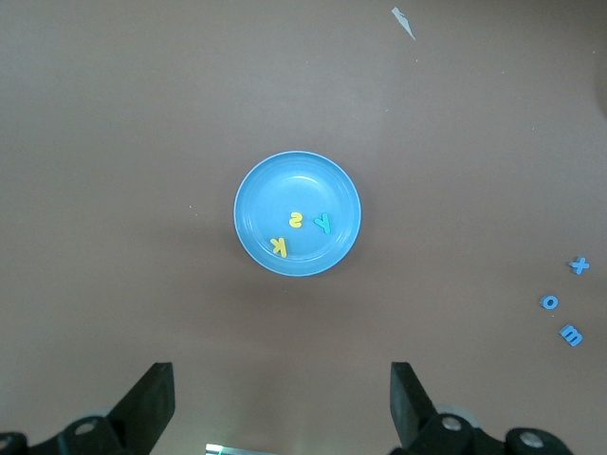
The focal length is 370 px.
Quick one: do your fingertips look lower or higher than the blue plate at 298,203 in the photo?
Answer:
lower
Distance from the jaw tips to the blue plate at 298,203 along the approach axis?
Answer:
433 mm
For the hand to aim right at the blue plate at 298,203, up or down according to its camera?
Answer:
up
